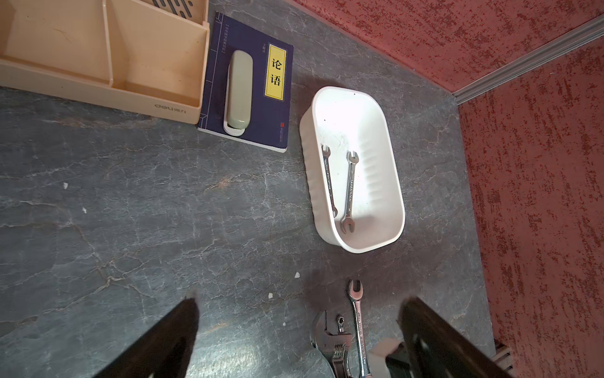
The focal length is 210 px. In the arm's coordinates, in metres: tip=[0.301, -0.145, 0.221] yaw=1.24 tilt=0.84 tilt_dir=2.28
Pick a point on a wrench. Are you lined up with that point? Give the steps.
Wrench: at (347, 223)
Going straight down, the gripper lands at: (218, 264)
Offset right in the image: about 0.212 m
Offset up in the image: about 0.056 m
Image right, in the arm's axes = (cos(yaw), sin(yaw)) = (cos(1.24), sin(1.24)) = (0.325, 0.946)
Image up, in the arm's axes = (-sin(yaw), cos(yaw)) = (-0.946, 0.325)
Move = offset right * image right + offset up * image up = 0.212 * (0.325, 0.946) + 0.056 * (-0.946, 0.325) = (0.016, 0.219) m
Goal = tip + move = (0.301, -0.145) + (0.016, 0.219) = (0.317, 0.074) m
Length of the move = sqrt(0.016^2 + 0.219^2) = 0.220 m
Lined up (within 0.02 m)? 0.220 >= 0.02, so no
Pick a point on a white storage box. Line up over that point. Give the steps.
White storage box: at (343, 122)
Going straight down, the gripper lands at: (218, 264)
Offset right in the image: about 0.215 m
Offset up in the image: about 0.243 m
Image right, in the arm's axes = (cos(yaw), sin(yaw)) = (cos(1.24), sin(1.24)) = (0.325, 0.946)
Image up, in the arm's axes = (-sin(yaw), cos(yaw)) = (-0.946, 0.325)
Move = offset right * image right + offset up * image up = 0.215 * (0.325, 0.946) + 0.243 * (-0.946, 0.325) = (-0.160, 0.282) m
Goal = tip + move = (0.301, -0.145) + (-0.160, 0.282) = (0.141, 0.137) m
Length of the move = sqrt((-0.160)^2 + 0.282^2) = 0.324 m
Lined up before the move (within 0.02 m)? 0.324 >= 0.02, so no
